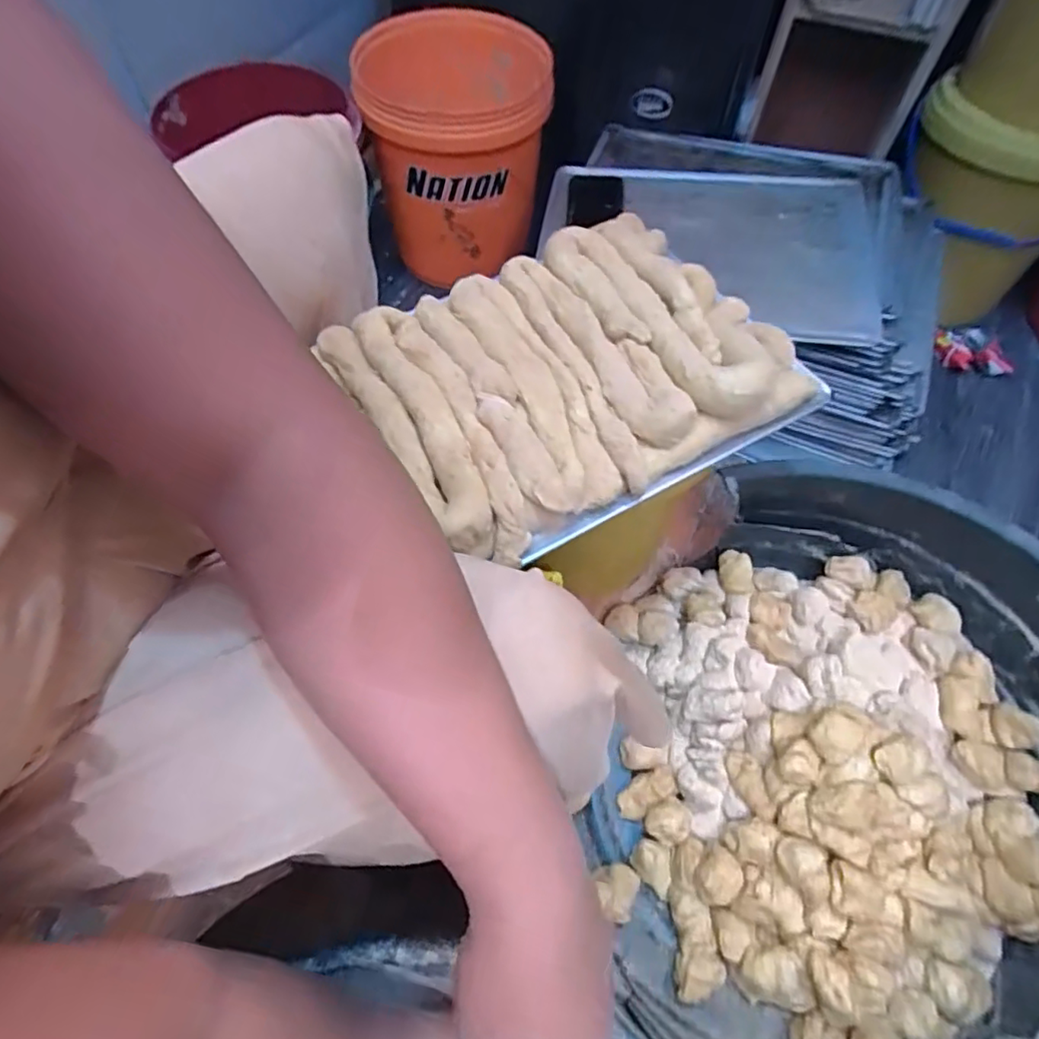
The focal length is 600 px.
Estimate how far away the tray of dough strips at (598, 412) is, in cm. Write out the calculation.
Edge pixels: (432, 513), (777, 327)
Physical size ≈ 37.3 cm
Apparent size = √((777 - 432)² + (513 - 327)²) = 392 px
Distance = focal length · physical size / apparent size = 600 · 37.3 / 392 = 57.1 cm
